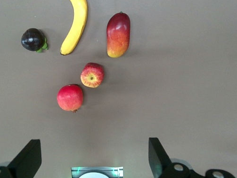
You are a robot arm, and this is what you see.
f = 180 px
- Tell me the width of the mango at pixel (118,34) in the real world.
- Approximately 0.061 m.
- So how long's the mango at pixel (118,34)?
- I'd put the mango at pixel (118,34) at 0.115 m.
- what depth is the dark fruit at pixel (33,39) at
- The dark fruit at pixel (33,39) sits about 0.491 m away.
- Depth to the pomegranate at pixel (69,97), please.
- Maybe 0.529 m.
